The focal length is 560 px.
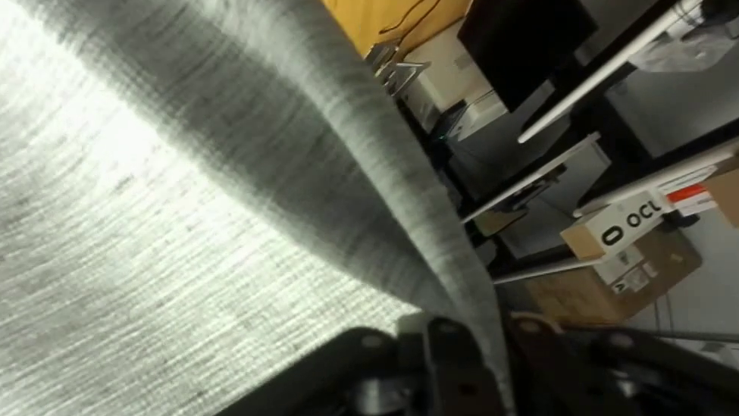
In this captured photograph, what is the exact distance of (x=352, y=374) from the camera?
10.9 centimetres

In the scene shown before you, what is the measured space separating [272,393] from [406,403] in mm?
35

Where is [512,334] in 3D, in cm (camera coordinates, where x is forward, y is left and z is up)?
(12.6, -3.2, -2.9)

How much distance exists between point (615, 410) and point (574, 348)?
0.102 ft

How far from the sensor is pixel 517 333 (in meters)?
0.126

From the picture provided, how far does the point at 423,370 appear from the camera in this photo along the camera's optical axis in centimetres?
12.0

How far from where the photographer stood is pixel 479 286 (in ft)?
0.478

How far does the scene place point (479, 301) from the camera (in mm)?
144

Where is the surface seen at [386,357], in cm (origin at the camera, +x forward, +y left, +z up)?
(11.7, -0.4, -3.2)

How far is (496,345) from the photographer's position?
0.413ft

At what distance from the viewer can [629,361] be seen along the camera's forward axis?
11.5 centimetres

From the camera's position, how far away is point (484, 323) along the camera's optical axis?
0.436ft

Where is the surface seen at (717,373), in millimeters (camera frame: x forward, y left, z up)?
(110, -68, -32)

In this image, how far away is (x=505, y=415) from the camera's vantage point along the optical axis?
91 millimetres
